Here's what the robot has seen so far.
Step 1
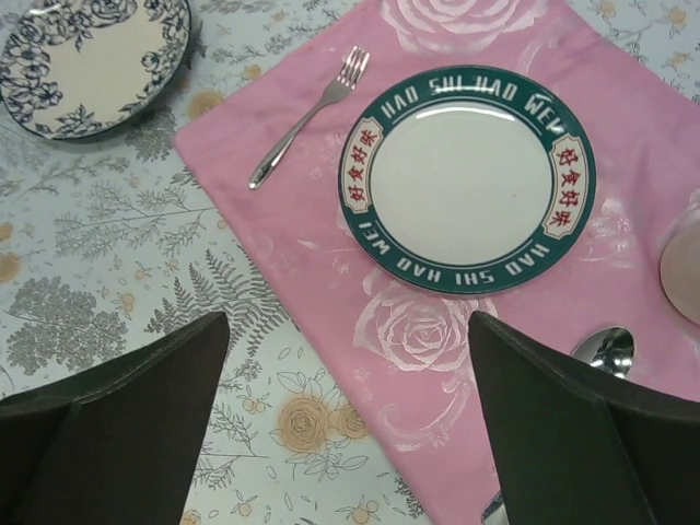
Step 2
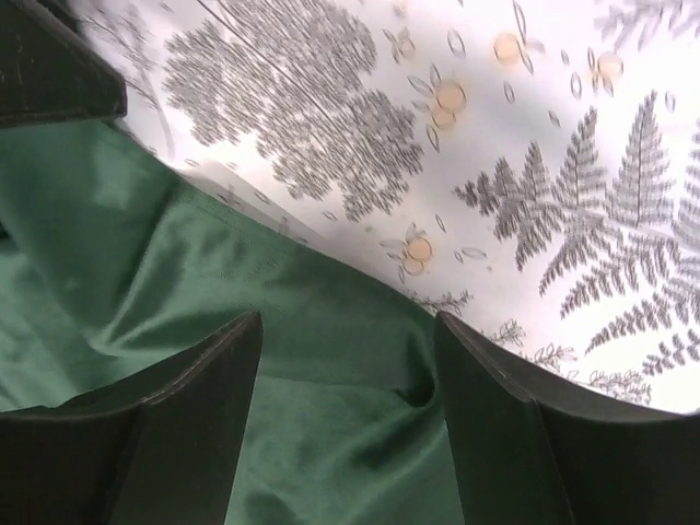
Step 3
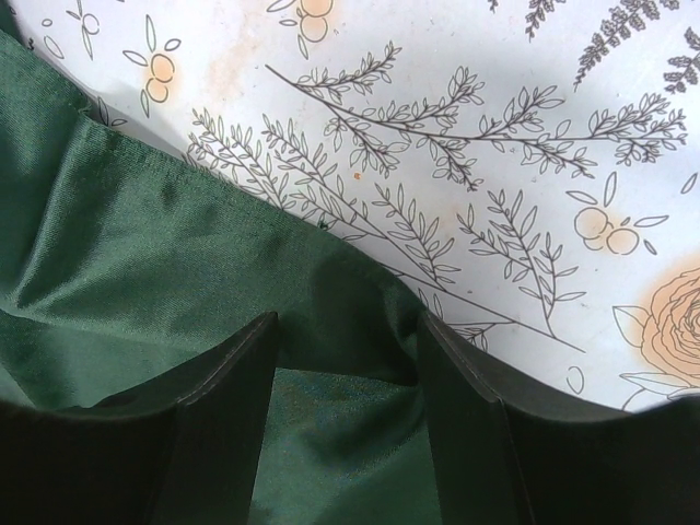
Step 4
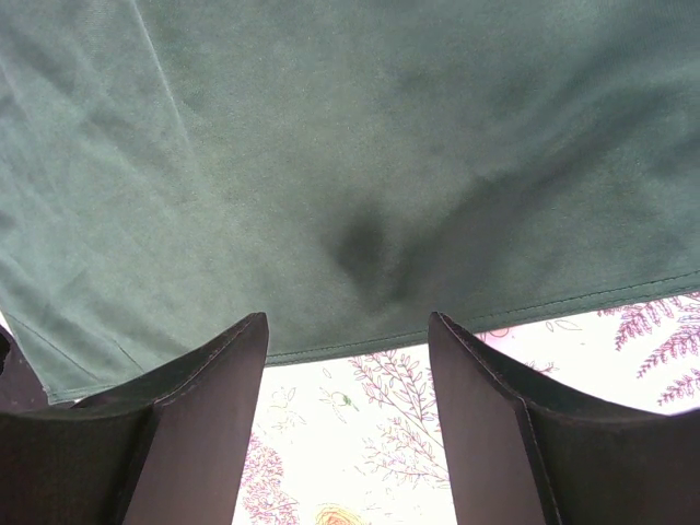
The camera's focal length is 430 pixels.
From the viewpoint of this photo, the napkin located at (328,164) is 18cm away.
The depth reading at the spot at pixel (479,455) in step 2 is 10cm.
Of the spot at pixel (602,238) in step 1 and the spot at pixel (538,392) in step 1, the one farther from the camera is the spot at pixel (602,238) in step 1.
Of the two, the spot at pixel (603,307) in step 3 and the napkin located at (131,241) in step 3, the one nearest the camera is the spot at pixel (603,307) in step 3.
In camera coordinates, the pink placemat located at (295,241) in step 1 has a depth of 37cm.
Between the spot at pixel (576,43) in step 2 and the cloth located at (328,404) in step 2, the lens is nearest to the spot at pixel (576,43) in step 2.
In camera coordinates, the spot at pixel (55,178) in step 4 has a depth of 24cm.
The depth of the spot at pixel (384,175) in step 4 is 17cm.
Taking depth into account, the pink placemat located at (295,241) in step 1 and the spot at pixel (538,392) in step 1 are 29cm apart.
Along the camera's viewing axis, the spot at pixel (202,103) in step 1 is 43cm out.
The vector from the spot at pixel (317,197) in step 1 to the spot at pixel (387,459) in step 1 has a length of 22cm.
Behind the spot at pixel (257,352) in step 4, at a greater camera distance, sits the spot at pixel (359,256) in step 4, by 5cm.
